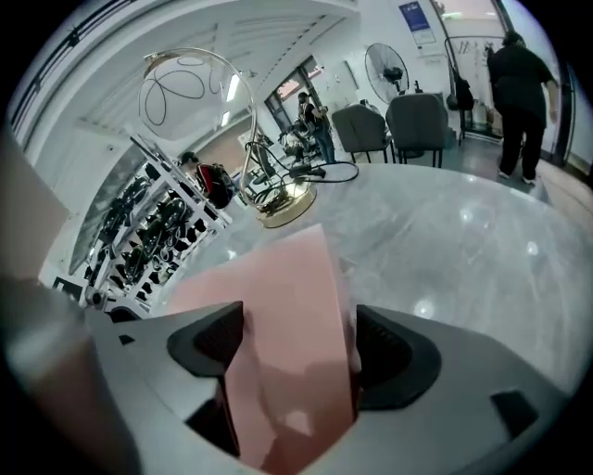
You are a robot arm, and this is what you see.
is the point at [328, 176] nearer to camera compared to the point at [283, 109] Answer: yes
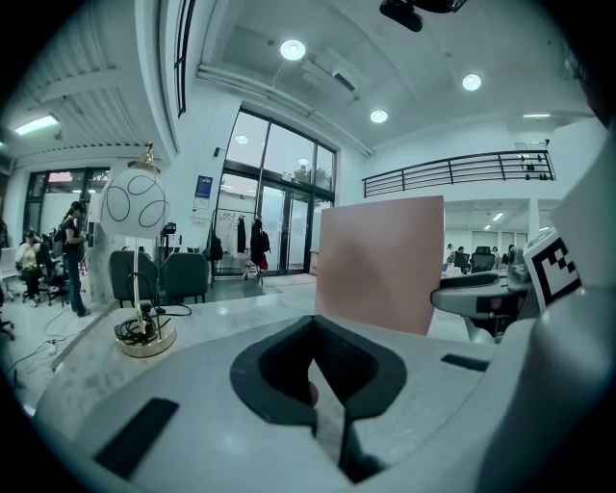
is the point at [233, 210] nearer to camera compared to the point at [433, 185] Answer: yes
